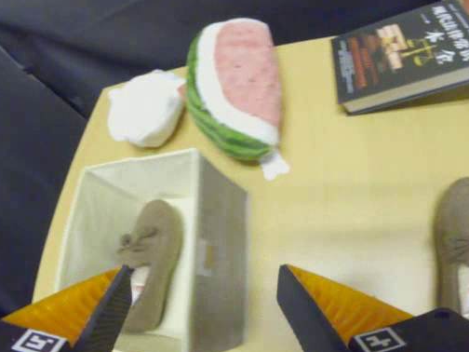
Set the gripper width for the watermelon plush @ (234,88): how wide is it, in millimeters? 142 millimeters wide.
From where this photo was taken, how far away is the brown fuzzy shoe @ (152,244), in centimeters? Depth: 39.3 centimeters.
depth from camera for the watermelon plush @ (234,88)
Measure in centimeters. Close to 42.0 centimeters.
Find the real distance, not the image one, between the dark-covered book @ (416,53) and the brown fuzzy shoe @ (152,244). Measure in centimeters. I'd say 50.7 centimeters.
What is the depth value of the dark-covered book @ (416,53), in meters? Its depth is about 0.358 meters.
